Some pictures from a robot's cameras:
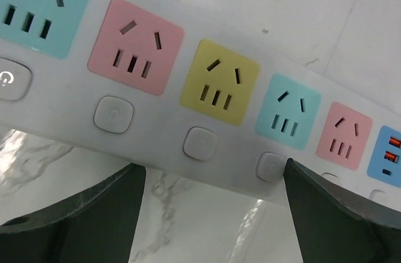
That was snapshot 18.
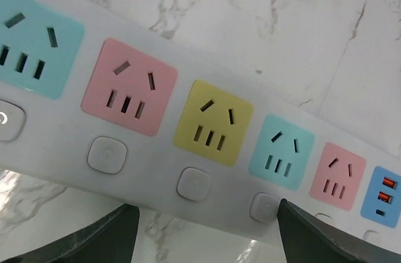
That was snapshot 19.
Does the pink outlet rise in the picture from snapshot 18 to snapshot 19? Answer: no
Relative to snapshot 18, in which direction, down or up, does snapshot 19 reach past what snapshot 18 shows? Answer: up
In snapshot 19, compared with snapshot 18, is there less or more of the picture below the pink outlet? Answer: less
